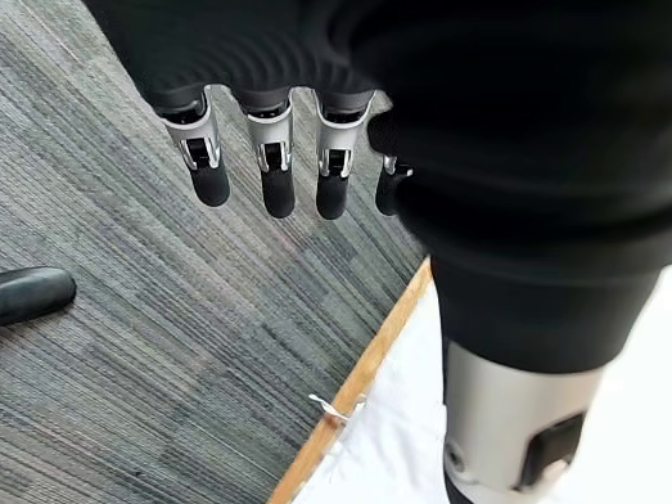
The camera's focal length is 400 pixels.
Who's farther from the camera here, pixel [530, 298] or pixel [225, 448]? Pixel [225, 448]
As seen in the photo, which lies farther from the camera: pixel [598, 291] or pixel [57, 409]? Pixel [57, 409]
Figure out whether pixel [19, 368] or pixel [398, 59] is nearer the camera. Pixel [398, 59]
